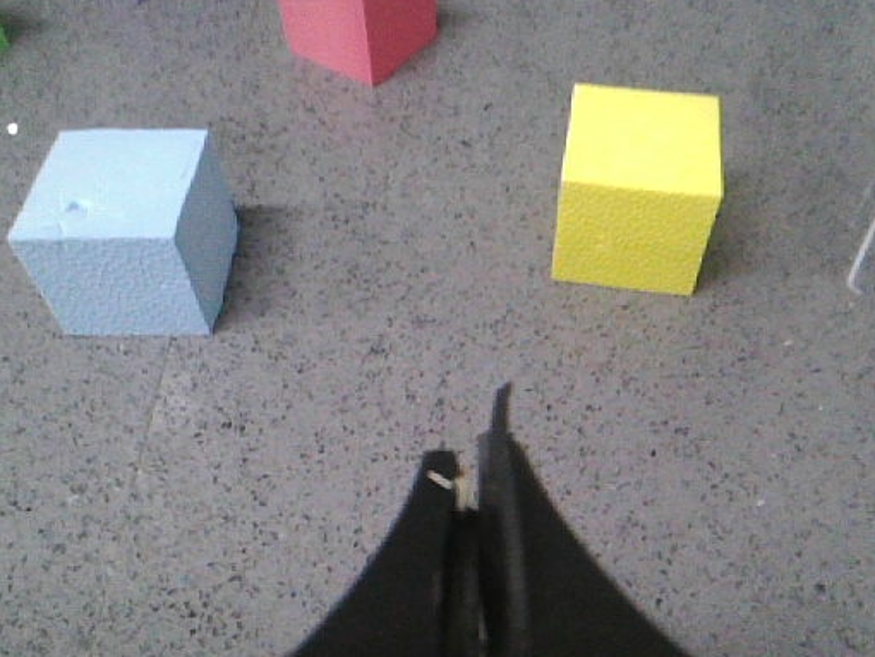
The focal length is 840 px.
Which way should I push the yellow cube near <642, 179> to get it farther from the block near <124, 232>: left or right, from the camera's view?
right
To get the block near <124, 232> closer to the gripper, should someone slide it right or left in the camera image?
right
